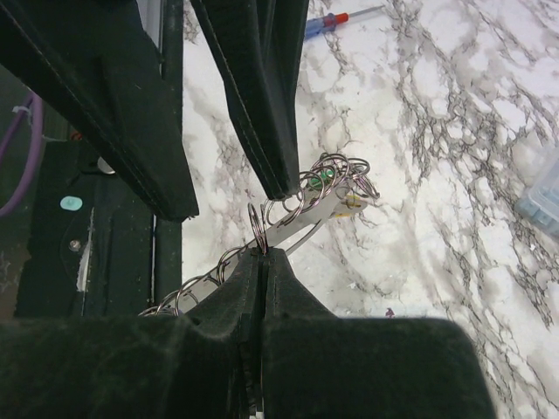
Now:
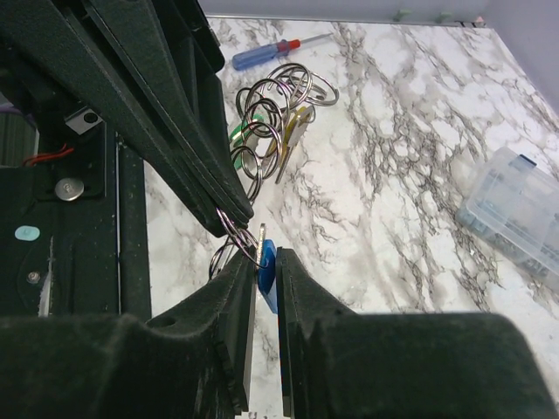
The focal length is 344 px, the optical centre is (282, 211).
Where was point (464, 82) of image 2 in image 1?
[535, 57]
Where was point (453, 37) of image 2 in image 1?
[526, 6]
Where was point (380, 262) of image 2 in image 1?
[423, 251]
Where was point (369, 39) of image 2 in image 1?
[425, 11]
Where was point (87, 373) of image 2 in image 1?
on the gripper
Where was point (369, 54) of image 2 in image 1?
[424, 28]
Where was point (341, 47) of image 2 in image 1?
[394, 21]
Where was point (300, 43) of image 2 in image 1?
[349, 16]
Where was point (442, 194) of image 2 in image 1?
[500, 181]
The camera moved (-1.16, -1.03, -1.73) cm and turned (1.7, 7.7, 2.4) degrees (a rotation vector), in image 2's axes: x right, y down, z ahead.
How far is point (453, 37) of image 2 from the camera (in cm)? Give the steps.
Match in image 1: (526, 6)
Lens distortion: small
Corrected for the turn = (526, 6) rotated by (-1.7, -7.7, -2.4) degrees = (451, 27)
Disparity in y = 27 - 37 = -10 px
Pixels from centre = 27 - 211 = -184 px
Depth = (focal length * move down - pixels from centre * move ahead) / disparity = (344 * (-1.03) - (-184) * (-1.73)) / (-10) = (-354.32 - 318.32) / (-10) = -672.64 / (-10) = 67.3 cm
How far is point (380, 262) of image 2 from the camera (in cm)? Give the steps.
Match in image 1: (423, 251)
Lens distortion: small
Corrected for the turn = (423, 251) rotated by (-1.7, -7.7, -2.4) degrees = (374, 255)
Disparity in y = 255 - 262 = -7 px, too small to triangulate
Estimated depth: about 41.5 cm
